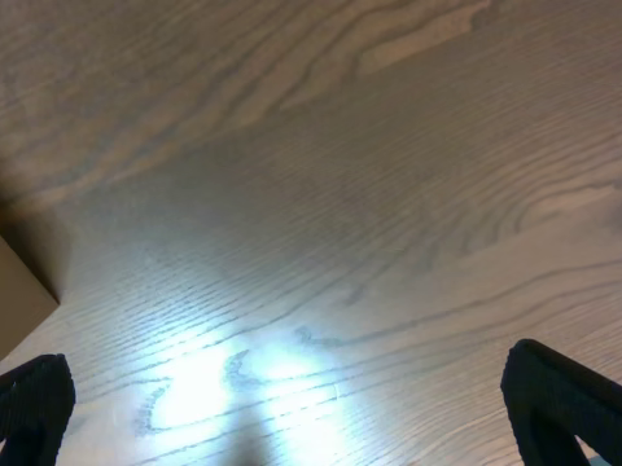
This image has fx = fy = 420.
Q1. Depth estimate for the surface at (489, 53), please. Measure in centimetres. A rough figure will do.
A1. Close to 36 cm.

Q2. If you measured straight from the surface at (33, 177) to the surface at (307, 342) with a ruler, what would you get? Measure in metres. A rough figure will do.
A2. Straight line: 0.27 m.

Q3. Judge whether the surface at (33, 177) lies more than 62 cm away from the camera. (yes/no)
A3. no

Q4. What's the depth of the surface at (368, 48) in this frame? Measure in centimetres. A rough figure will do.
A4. Approximately 34 cm.

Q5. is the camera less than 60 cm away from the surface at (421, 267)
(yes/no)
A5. yes

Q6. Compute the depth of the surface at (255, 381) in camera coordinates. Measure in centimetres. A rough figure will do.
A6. I'd estimate 38 cm.

